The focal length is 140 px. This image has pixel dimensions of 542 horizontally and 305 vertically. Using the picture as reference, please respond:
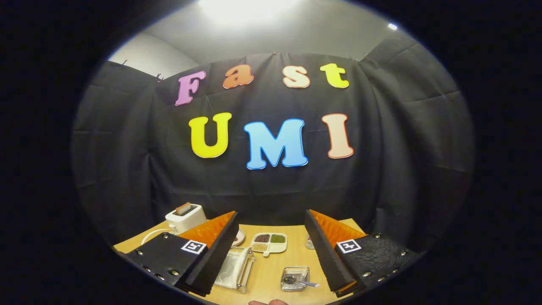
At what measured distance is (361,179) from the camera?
2.405ft

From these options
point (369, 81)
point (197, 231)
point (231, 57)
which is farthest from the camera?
point (231, 57)

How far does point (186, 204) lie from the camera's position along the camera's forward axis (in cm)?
56.6

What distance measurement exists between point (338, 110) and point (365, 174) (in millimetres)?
483

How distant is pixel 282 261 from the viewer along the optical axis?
1.254 feet

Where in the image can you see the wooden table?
(271, 271)

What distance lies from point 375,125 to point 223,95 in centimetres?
98.5

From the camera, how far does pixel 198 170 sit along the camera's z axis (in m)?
0.774

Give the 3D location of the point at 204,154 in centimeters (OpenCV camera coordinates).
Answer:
(-42.9, -2.5, 77.2)

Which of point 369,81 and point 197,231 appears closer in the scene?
point 197,231

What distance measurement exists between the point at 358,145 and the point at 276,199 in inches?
24.34

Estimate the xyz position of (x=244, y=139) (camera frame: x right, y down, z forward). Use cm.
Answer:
(-17.4, -12.0, 77.0)

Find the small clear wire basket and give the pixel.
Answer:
[295, 278]

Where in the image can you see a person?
[267,302]

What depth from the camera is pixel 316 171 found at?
2.507ft

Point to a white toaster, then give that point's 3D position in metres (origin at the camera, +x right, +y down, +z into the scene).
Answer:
(186,216), at (-0.398, 0.299, 0.475)

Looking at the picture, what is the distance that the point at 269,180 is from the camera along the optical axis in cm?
77.7

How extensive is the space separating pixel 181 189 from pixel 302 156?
0.829m

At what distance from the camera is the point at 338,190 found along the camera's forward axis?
0.755 m

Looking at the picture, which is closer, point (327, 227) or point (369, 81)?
point (327, 227)

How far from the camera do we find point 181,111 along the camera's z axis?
759 millimetres

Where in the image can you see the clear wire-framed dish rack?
(246, 271)
